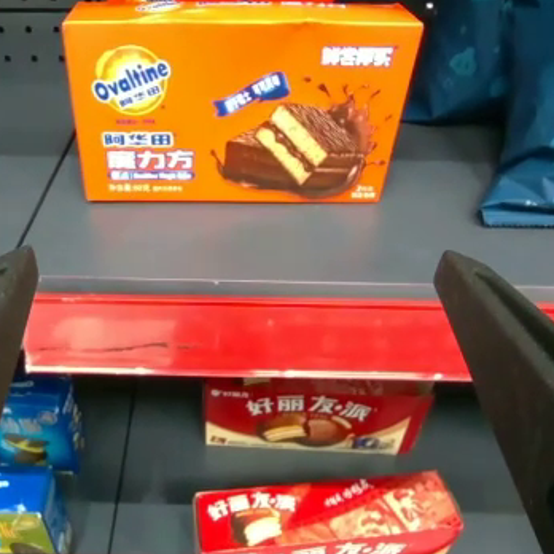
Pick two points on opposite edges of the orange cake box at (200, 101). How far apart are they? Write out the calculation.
True size: about 18.1 cm
Opposite edges: (72, 101), (403, 101)
Apparent size = 403 - 72 = 331 px
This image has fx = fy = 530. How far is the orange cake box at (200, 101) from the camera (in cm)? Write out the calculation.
Depth = focal length * true size / apparent size = 530 * 18.1 / 331 = 29.0 cm
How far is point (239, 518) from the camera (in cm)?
47.3
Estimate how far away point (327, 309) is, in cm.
25.2
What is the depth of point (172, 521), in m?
0.562
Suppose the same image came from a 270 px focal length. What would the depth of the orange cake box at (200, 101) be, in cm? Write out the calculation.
Depth = focal length * true size / apparent size = 270 * 18.1 / 331 = 14.8 cm
